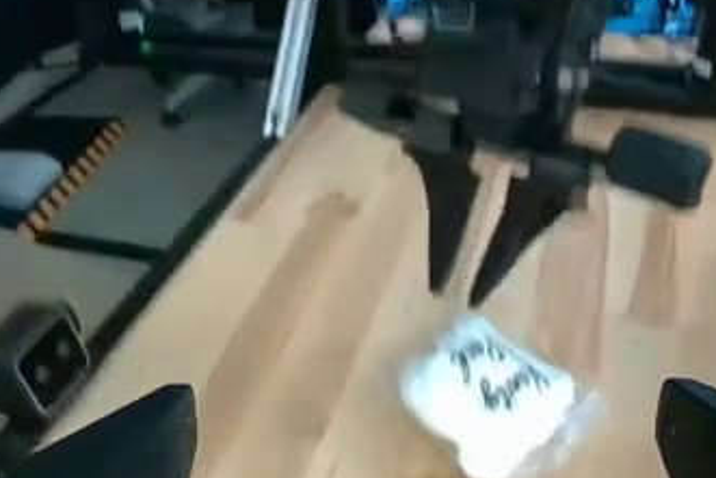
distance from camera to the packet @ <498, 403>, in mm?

The packet @ <498, 403> sits about 343mm away.

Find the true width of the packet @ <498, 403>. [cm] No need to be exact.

The packet @ <498, 403>: about 9cm.

